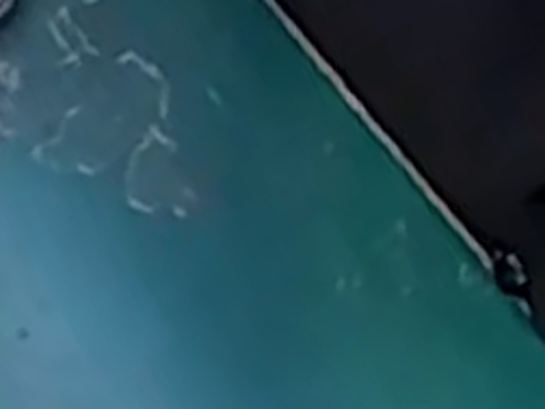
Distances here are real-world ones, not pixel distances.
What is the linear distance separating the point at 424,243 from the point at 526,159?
0.073 m

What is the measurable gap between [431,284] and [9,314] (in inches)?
3.32

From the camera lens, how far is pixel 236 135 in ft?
1.048

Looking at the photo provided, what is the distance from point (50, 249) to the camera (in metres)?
0.312

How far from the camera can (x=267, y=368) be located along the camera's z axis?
0.311m

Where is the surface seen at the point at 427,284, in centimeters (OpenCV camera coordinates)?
(3.1, 1.6, 31.6)

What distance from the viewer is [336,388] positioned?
31.1 centimetres

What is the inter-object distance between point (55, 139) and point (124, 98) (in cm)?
1.6

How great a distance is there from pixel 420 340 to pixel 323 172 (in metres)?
0.039

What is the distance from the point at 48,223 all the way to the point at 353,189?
0.062m

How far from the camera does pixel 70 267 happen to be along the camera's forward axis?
312 mm

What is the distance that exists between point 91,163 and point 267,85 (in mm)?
39

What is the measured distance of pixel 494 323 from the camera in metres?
0.316

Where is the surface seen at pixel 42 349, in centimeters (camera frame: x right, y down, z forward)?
(-4.6, 2.9, 30.8)

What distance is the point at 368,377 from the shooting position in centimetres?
31.2

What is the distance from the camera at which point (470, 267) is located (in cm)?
31.8

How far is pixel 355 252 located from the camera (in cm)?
31.7

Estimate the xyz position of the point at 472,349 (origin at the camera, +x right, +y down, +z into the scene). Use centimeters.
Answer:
(3.9, 2.9, 31.5)
